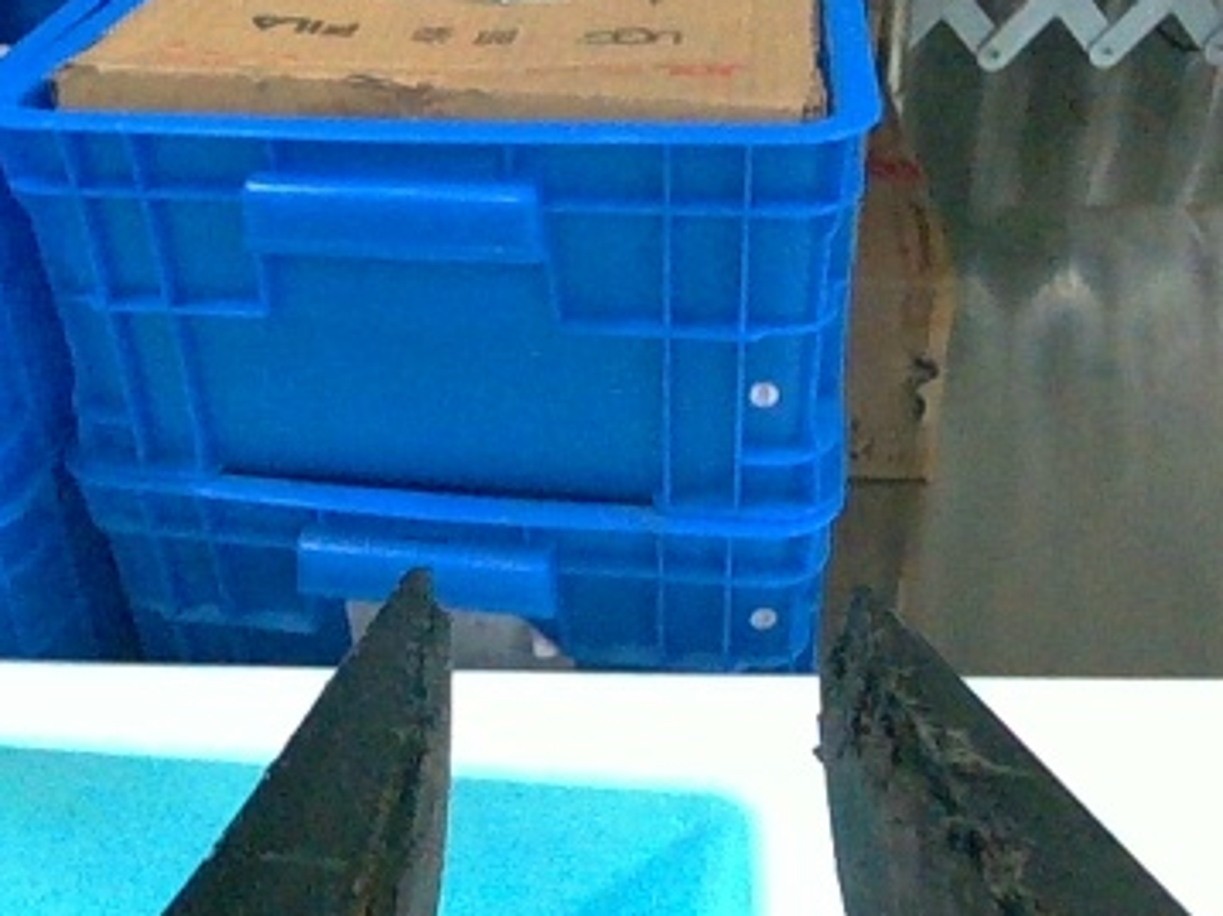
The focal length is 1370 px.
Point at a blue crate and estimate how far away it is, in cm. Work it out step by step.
Position in the image: (469, 309)
Edge pixels: (56, 296), (863, 174)
Size in the image = √((863 - 56)² + (296 - 174)²) = 816 px
Real size ≈ 30.2 cm
Distance from the camera = focal length · real size / size in the image = 1370 · 30.2 / 816 = 50.7 cm
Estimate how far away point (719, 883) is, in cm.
34.8
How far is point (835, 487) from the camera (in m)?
0.53
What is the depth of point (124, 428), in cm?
55.2
